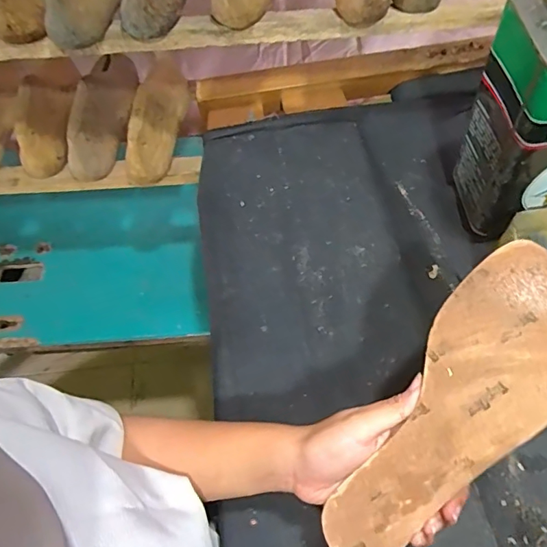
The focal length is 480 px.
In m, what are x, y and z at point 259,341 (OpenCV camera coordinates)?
(-0.014, 0.070, 0.501)

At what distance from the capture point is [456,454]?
11.59 inches

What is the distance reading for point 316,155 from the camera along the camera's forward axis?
0.613m

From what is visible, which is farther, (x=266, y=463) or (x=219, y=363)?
(x=219, y=363)

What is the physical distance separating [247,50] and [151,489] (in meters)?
0.905

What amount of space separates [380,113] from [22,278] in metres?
0.665

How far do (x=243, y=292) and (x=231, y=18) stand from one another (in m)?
0.275

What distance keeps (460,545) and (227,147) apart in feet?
1.651

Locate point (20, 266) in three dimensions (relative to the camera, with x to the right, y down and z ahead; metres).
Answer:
(-0.449, -0.013, 0.871)

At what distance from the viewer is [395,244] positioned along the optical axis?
21.88 inches

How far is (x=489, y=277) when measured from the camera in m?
0.310

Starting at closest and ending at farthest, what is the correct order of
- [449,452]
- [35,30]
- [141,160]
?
[449,452] → [35,30] → [141,160]

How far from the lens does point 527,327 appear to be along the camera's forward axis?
294 millimetres

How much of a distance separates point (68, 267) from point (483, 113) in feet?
2.337

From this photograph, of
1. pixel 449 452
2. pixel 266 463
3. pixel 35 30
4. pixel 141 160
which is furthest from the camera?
pixel 141 160

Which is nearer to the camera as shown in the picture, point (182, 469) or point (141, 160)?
point (182, 469)

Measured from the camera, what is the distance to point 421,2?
45.3 centimetres

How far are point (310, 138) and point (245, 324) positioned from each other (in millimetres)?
271

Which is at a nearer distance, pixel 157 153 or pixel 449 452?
pixel 449 452

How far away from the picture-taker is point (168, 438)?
383mm

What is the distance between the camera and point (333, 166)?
1.976 ft

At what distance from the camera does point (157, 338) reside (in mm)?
800

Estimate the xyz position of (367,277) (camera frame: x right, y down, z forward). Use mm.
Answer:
(104, 5, 530)
